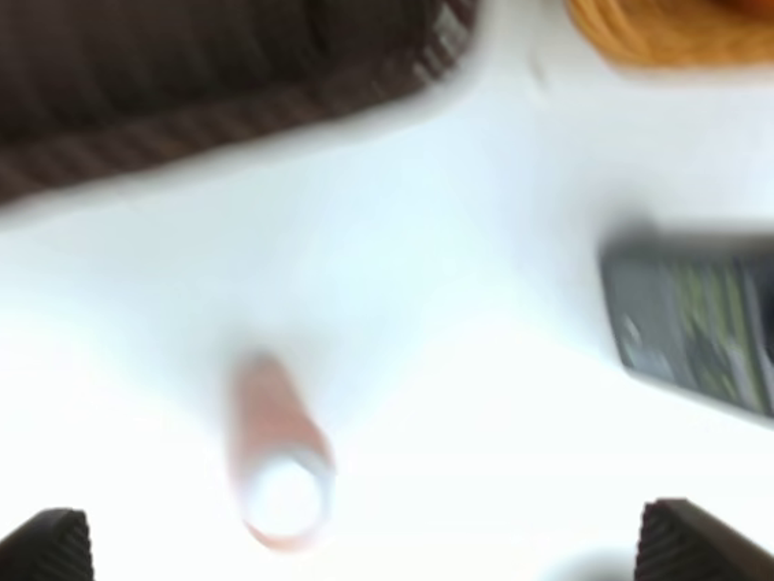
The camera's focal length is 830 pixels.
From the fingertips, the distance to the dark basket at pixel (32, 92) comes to 23.7cm.
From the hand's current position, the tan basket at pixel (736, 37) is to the right.
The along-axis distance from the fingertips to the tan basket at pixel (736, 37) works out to 19.3cm.
